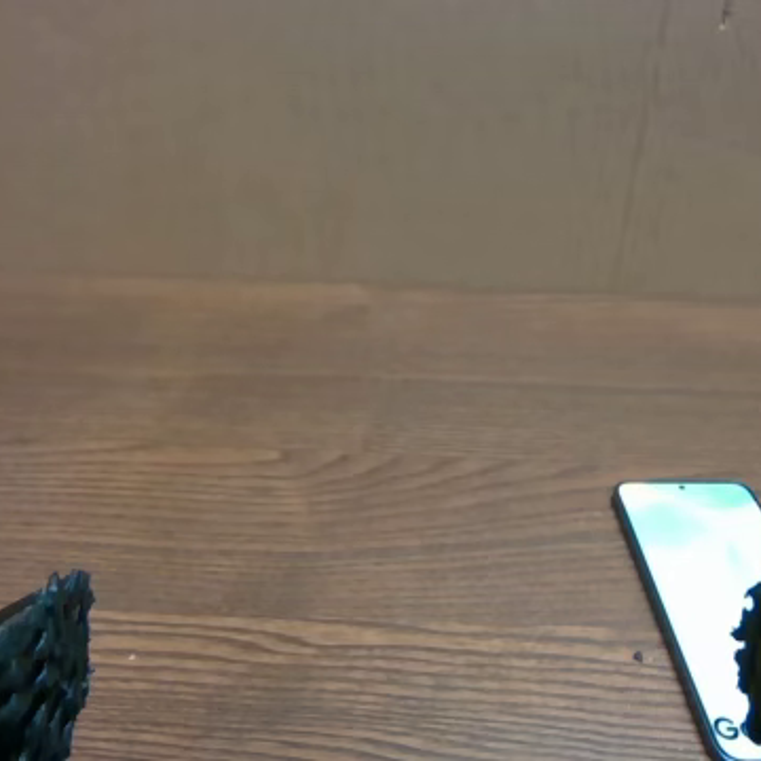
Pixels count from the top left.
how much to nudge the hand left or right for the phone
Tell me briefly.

Just about 13.9 centimetres to the right.

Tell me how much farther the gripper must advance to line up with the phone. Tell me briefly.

The phone is 19.1 centimetres ahead.

